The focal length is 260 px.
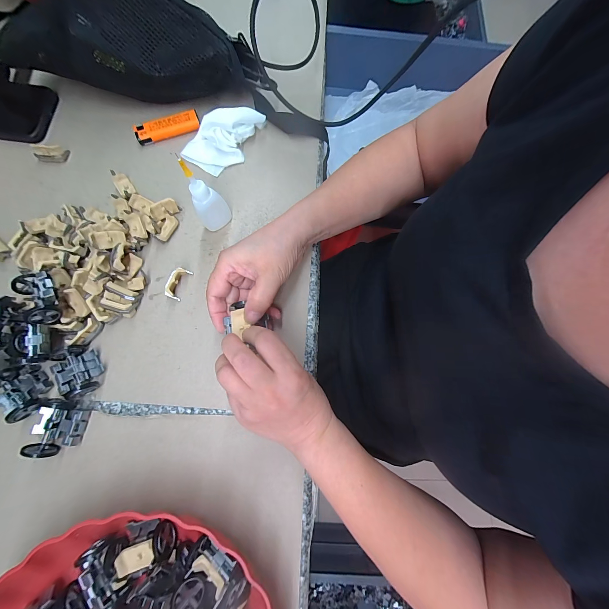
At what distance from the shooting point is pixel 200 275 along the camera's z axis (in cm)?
30.5

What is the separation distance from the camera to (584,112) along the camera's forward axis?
0.129m

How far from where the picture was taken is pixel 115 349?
285 millimetres

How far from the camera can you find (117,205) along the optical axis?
1.044 ft

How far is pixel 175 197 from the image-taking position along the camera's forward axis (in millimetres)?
328

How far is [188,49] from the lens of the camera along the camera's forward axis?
0.301 meters

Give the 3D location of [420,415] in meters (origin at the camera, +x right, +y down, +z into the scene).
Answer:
(0.095, 0.091, 0.216)

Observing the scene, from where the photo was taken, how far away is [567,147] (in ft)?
0.430

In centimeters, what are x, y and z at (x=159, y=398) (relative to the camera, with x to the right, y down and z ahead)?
(-15.1, 9.9, 27.6)

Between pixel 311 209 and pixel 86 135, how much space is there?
0.327 metres

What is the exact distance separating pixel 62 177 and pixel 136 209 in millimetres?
111

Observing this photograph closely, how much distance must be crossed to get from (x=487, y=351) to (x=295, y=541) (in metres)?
0.253

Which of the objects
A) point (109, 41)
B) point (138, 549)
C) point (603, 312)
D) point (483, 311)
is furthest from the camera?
point (109, 41)

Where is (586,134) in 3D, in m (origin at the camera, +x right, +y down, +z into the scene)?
(0.134, -0.081, 0.126)

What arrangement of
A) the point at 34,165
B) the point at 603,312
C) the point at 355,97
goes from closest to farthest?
the point at 603,312 < the point at 34,165 < the point at 355,97

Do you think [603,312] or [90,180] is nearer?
[603,312]

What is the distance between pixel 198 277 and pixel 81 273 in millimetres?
122

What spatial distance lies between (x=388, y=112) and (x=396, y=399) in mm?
731

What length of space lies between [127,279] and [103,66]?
0.243m

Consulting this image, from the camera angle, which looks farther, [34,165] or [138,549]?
[34,165]

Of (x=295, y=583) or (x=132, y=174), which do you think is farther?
(x=132, y=174)

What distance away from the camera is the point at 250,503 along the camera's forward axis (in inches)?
9.95

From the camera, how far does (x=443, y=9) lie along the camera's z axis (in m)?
1.407
